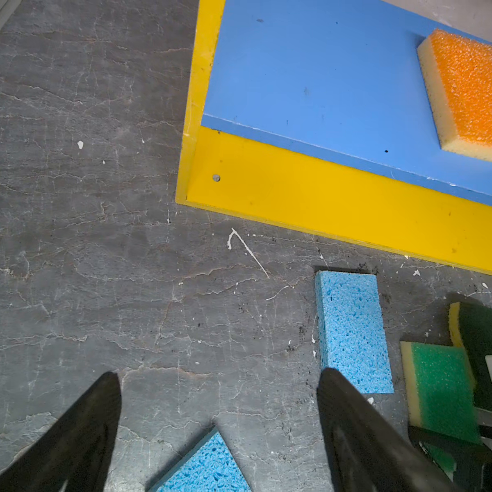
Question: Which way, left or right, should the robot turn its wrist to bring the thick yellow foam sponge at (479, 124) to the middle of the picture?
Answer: right

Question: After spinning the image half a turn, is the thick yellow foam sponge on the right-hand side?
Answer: no

